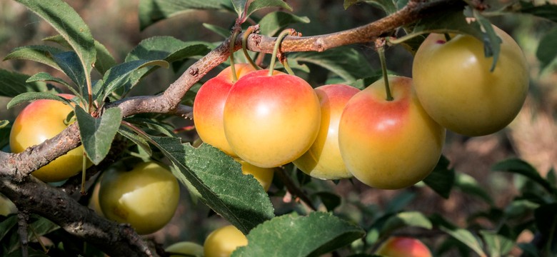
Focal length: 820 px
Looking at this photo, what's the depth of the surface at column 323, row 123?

311 mm

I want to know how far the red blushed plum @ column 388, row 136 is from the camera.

284 mm

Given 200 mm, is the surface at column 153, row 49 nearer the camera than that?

No

